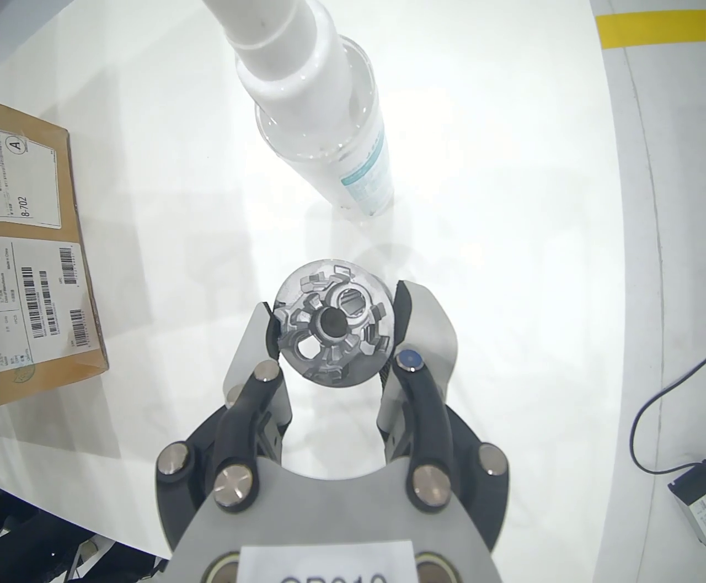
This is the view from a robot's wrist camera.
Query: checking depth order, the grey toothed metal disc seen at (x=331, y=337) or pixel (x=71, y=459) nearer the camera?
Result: Closer: the grey toothed metal disc seen at (x=331, y=337)
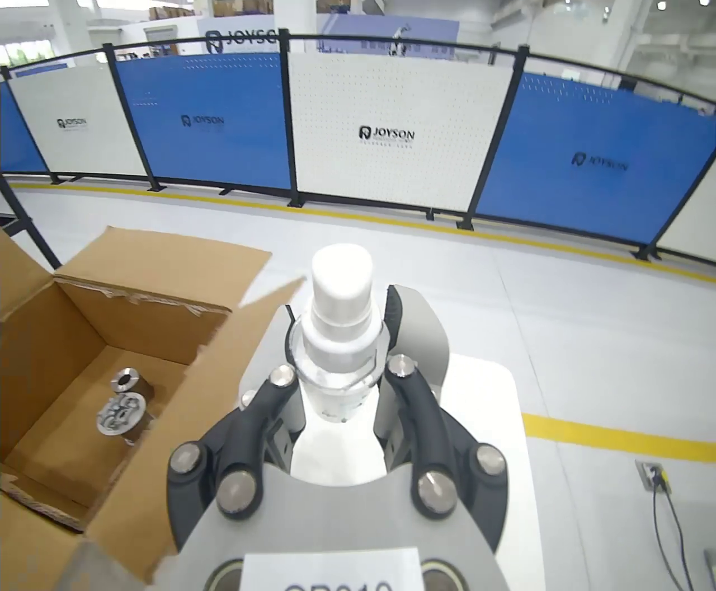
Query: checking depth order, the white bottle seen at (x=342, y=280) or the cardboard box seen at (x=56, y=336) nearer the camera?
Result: Closer: the white bottle
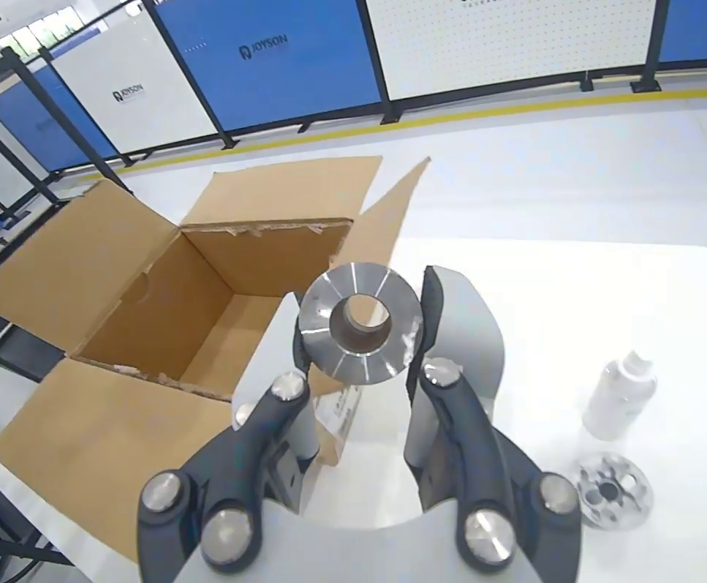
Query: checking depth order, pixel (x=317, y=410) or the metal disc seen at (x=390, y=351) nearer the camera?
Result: Closer: the metal disc seen at (x=390, y=351)
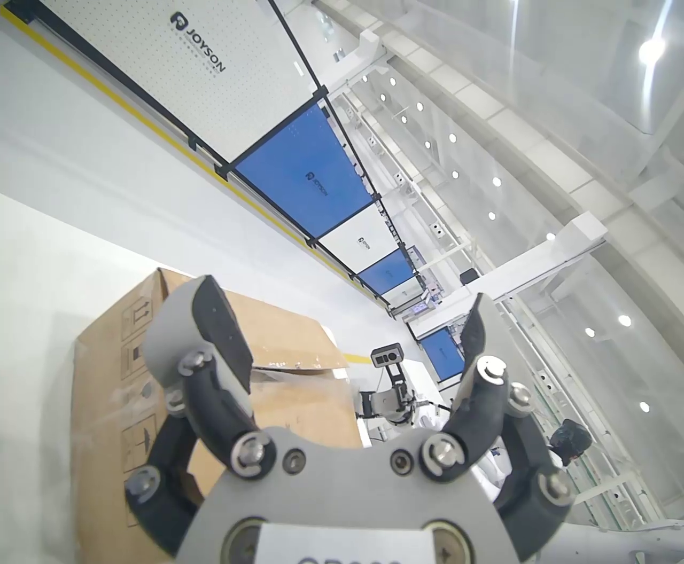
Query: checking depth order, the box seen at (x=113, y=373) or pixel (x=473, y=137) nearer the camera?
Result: Closer: the box seen at (x=113, y=373)
